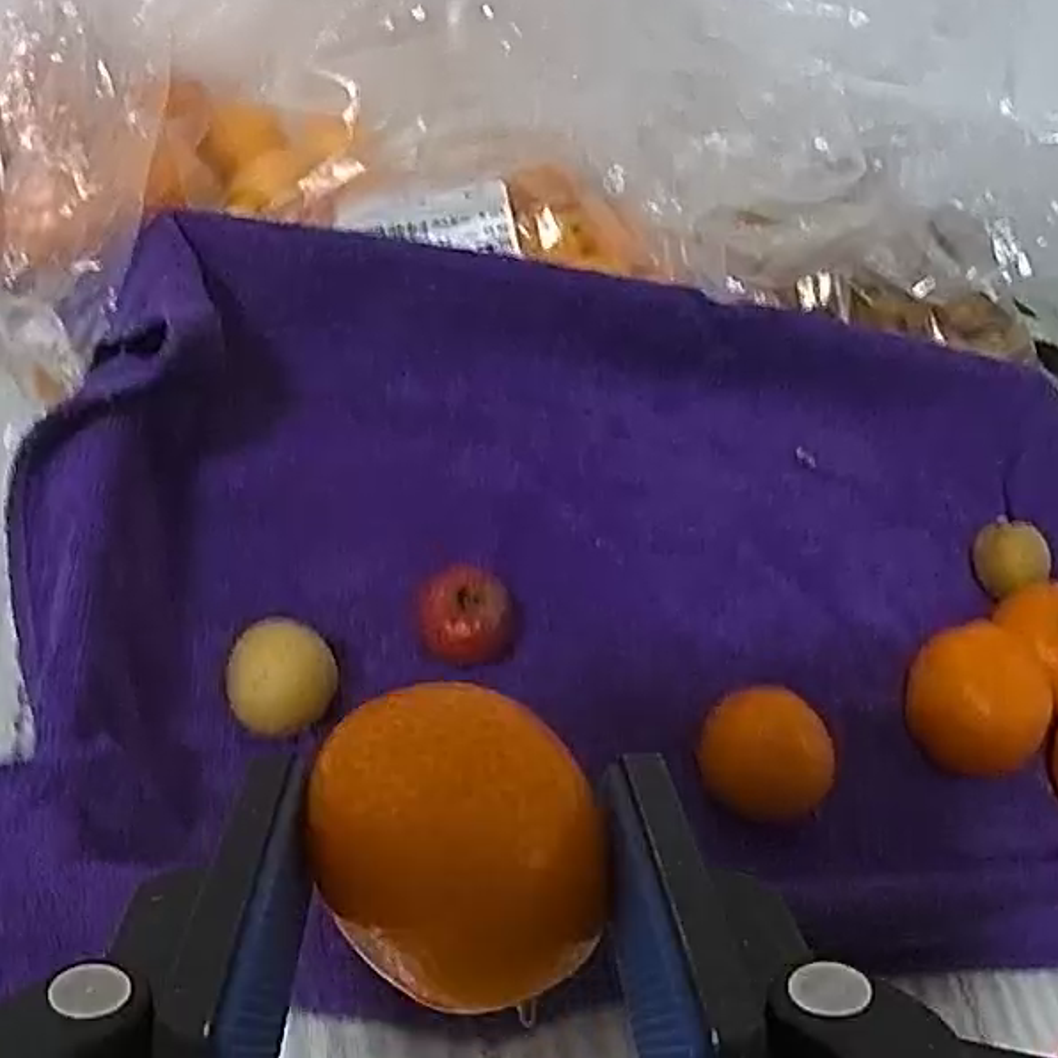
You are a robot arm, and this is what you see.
Is it left or right that the purple towel at (703, 496) needs to move in order to be horizontally centred in the image?
left
The orange at (457, 847) stays put; if you carried the purple towel at (703, 496) there, would you move it right or left across the image?
left
Toward which side of the frame must the small red fruit at (467, 607) be moved to get to the purple towel at (703, 496)? Say left or right.
right
Please say whether the orange at (457, 847) is narrow enough for gripper fingers that open to 50 millimeters. Reply YES or NO.
YES
